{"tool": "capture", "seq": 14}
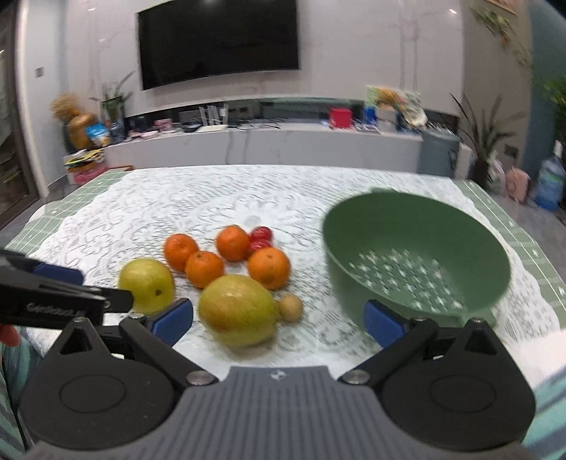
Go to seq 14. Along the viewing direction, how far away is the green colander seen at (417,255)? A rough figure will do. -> about 0.3 m
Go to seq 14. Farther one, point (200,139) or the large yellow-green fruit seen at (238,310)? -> point (200,139)
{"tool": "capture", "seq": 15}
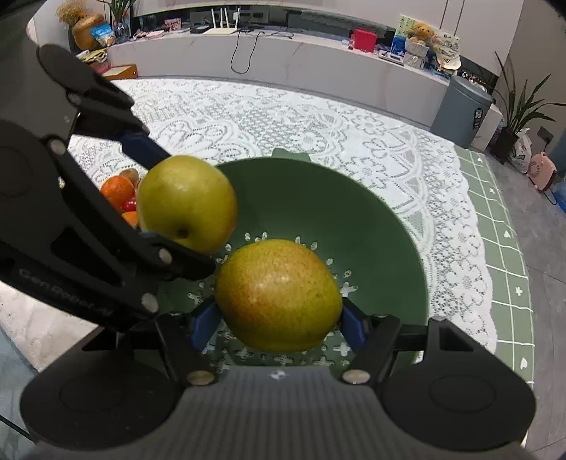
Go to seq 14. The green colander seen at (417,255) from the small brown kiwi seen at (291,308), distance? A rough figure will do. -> about 0.2 m
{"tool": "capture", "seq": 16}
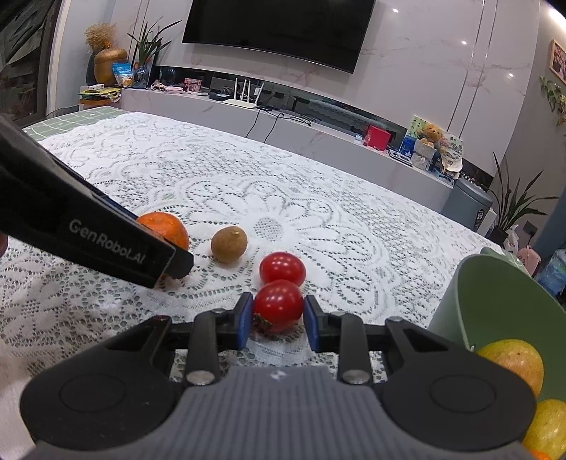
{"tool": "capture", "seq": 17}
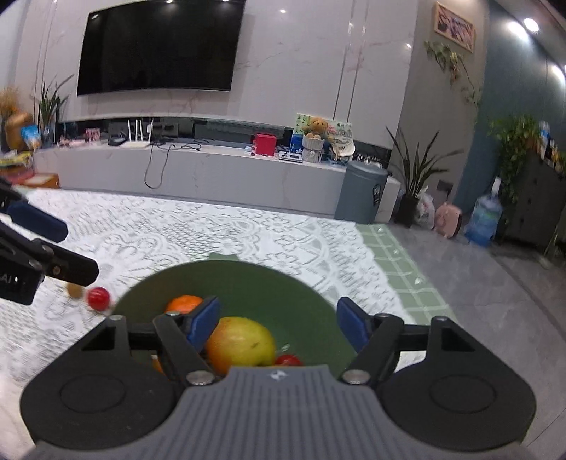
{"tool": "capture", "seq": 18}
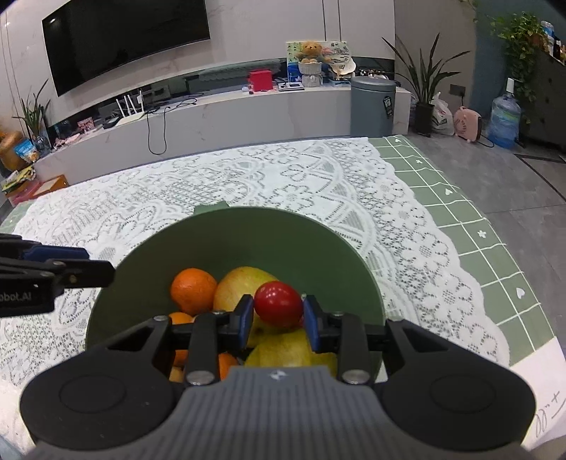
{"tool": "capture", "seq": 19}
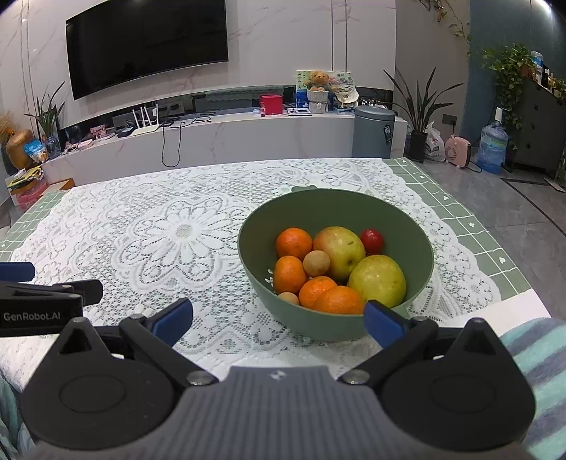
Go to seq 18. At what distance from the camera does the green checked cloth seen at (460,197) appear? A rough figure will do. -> about 0.3 m
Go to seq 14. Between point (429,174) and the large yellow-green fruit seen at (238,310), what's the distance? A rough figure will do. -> about 1.5 m
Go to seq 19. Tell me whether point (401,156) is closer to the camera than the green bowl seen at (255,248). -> no
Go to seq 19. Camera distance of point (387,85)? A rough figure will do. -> about 1.6 m
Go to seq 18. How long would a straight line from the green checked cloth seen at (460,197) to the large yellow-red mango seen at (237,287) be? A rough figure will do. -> about 0.4 m
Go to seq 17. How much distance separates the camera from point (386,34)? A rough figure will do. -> about 1.3 m
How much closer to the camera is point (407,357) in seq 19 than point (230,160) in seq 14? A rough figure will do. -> 1.6 m
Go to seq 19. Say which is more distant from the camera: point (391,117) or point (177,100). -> point (177,100)
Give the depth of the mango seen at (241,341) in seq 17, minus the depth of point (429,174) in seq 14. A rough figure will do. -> -1.1 m
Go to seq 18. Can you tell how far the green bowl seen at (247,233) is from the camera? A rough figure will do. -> about 0.2 m
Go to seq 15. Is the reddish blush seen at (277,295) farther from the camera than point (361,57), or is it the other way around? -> point (361,57)
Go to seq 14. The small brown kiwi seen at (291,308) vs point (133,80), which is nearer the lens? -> the small brown kiwi seen at (291,308)
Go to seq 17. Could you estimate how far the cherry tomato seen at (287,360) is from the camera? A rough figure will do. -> about 0.2 m
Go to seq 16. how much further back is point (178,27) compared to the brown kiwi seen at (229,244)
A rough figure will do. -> about 1.2 m
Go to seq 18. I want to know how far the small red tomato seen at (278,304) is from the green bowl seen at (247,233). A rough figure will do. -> about 0.1 m
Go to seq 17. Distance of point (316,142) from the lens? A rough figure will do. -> about 1.6 m
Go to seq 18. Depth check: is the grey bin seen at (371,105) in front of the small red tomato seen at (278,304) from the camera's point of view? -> no
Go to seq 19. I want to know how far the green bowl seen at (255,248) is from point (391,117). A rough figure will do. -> about 1.4 m
